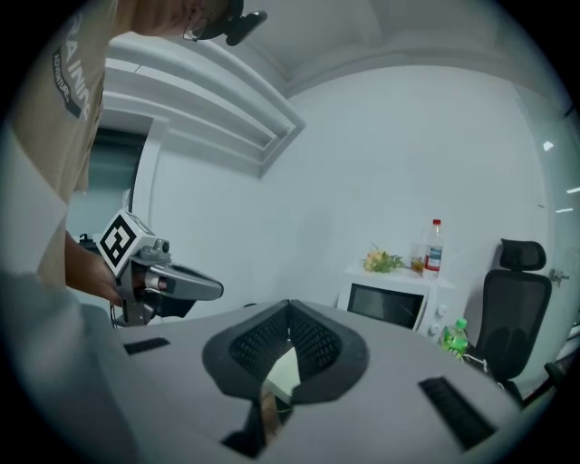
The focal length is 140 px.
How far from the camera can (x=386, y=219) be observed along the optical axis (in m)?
0.704

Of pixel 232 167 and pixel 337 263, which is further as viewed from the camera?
pixel 232 167

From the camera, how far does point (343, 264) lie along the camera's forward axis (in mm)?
850

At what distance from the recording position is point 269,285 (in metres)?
1.223

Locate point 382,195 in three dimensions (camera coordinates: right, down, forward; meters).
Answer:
(0.547, -0.215, 0.716)

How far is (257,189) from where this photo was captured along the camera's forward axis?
1349 mm

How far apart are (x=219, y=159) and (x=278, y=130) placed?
0.609m

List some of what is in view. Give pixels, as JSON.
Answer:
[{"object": "red-capped bottle", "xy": [436, 245]}]

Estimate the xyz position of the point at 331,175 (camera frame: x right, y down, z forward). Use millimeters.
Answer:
(283, -396, 910)

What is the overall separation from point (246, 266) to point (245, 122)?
4.503 feet

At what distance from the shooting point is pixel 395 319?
384 mm

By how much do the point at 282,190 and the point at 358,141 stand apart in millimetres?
709

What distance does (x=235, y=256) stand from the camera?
3.964 feet

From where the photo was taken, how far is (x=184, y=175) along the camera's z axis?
816mm

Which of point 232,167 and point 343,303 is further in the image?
point 232,167

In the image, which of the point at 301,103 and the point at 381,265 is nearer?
the point at 381,265

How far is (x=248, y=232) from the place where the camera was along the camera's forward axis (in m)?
1.308

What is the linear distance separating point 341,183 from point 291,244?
0.589m
